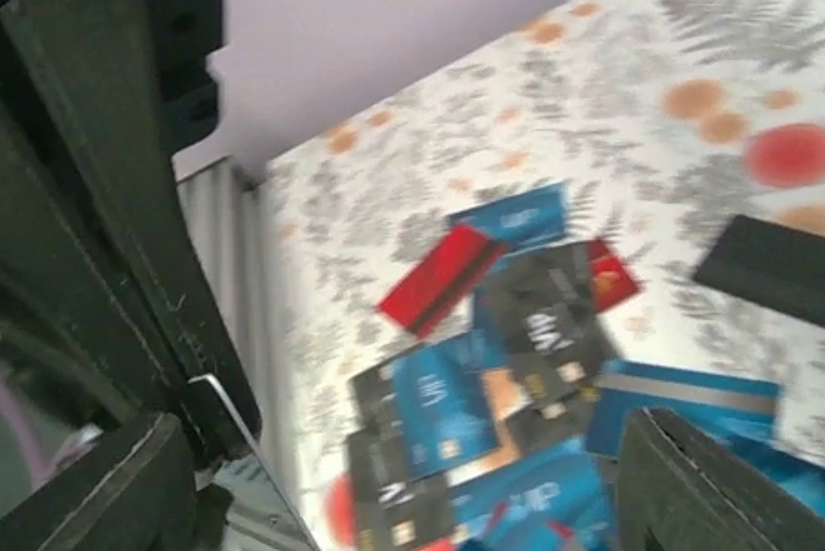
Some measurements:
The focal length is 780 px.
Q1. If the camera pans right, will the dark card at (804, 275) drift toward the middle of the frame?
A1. yes

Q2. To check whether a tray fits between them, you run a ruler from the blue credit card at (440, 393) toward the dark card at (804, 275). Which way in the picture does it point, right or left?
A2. right

